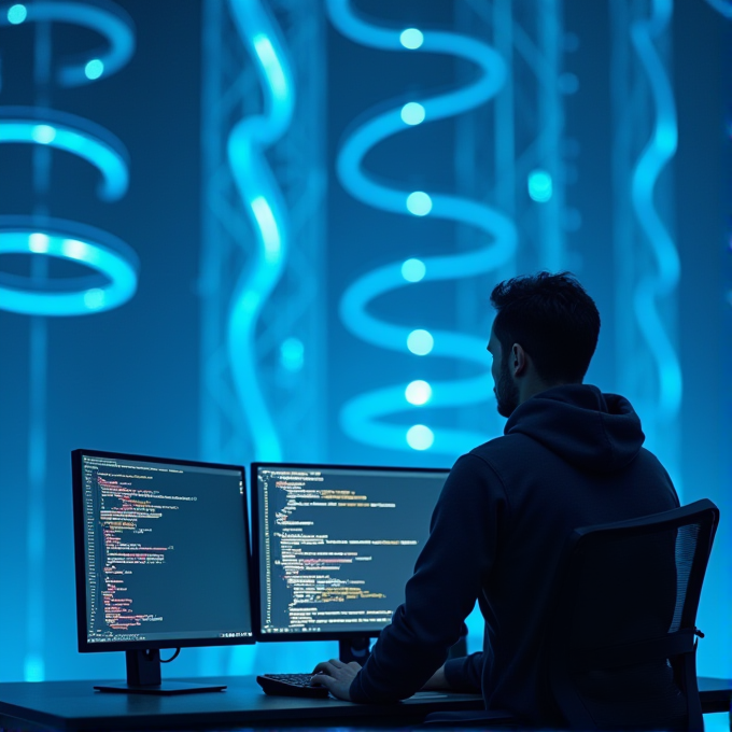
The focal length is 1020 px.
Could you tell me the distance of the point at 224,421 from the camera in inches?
145

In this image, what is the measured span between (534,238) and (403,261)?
1.93 ft

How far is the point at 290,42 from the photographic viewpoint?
3918 mm

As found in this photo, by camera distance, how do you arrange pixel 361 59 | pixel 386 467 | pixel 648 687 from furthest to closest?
1. pixel 361 59
2. pixel 386 467
3. pixel 648 687

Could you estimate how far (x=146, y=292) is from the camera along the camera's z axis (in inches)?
144

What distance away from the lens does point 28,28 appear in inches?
142

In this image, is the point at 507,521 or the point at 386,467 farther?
the point at 386,467

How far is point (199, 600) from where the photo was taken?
7.25ft

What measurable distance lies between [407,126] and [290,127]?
1.70 ft

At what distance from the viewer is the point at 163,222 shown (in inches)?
147

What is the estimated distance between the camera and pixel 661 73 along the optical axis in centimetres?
451

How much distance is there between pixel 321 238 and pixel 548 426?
2352 millimetres

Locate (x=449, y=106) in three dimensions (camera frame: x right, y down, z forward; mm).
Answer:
(339, -1055, 4148)

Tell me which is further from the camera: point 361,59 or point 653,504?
point 361,59

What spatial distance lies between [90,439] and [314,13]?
6.10ft

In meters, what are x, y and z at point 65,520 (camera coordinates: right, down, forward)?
(-1.01, 0.52, 3.43)

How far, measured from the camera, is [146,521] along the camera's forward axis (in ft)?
7.05

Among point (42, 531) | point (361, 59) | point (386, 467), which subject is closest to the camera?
point (386, 467)

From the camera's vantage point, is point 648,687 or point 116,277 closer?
point 648,687

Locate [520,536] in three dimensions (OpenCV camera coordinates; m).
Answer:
(0.25, 0.27, 1.63)

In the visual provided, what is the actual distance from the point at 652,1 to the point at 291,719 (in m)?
3.83

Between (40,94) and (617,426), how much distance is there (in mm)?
2658

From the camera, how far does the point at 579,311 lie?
179cm
